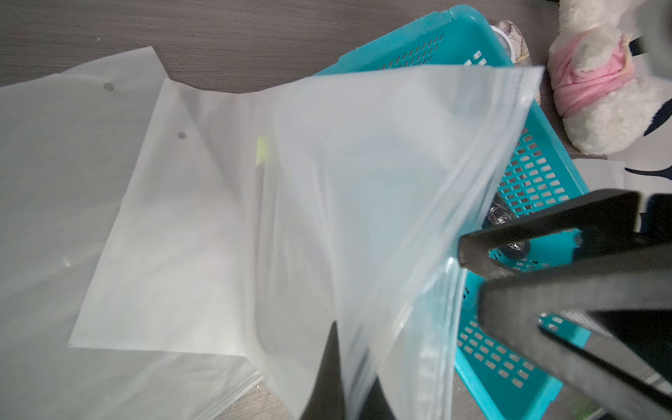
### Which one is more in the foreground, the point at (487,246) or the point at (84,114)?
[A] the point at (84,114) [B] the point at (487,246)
[B] the point at (487,246)

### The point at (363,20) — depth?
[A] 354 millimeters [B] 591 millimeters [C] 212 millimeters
[A] 354 millimeters

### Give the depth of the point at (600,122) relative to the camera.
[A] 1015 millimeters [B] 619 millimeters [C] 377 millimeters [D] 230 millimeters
[C] 377 millimeters

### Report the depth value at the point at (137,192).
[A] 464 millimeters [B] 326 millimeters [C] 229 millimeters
[C] 229 millimeters

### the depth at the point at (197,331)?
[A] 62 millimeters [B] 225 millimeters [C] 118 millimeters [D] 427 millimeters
[B] 225 millimeters

